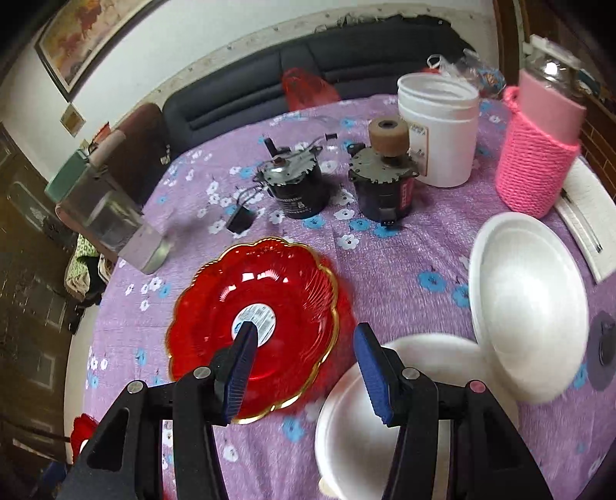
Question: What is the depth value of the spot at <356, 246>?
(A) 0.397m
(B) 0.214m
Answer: B

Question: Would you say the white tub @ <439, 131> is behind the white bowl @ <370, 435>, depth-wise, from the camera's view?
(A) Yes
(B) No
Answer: A

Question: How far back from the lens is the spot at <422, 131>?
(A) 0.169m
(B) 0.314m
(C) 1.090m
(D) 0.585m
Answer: A

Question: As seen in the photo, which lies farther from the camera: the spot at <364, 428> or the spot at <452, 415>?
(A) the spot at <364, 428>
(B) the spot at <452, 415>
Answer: A

